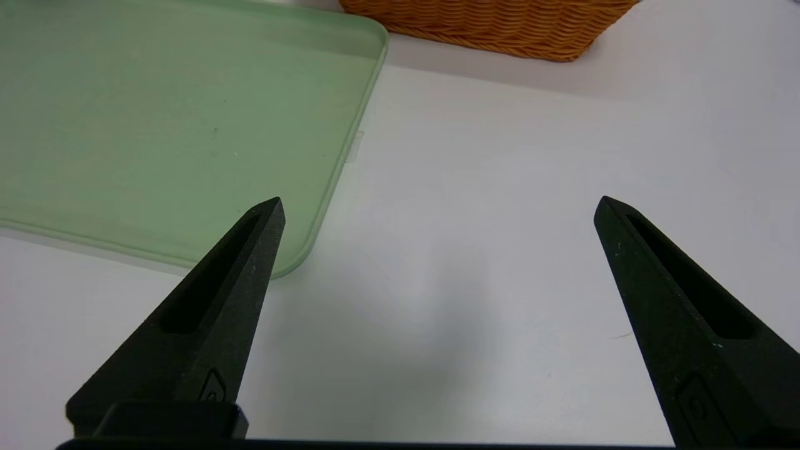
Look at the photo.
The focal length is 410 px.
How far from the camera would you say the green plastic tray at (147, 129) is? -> roughly 31.3 cm
